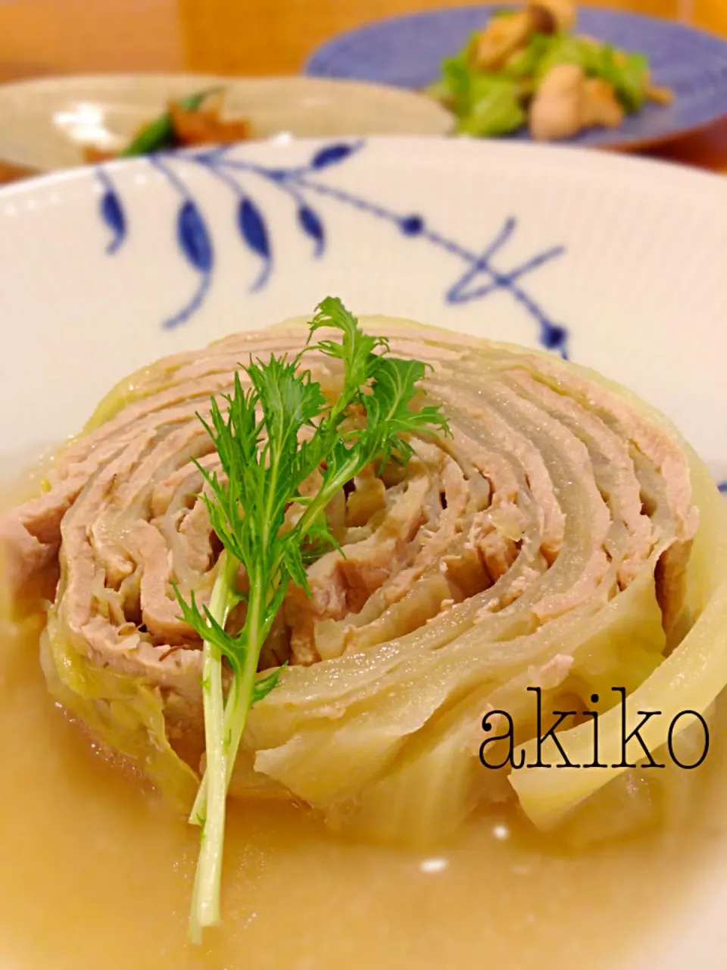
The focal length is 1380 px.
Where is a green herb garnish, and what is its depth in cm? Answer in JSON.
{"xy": [263, 520], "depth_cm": 19.7}
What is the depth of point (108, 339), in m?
0.267
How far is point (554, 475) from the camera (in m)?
0.212
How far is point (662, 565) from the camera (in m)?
0.200
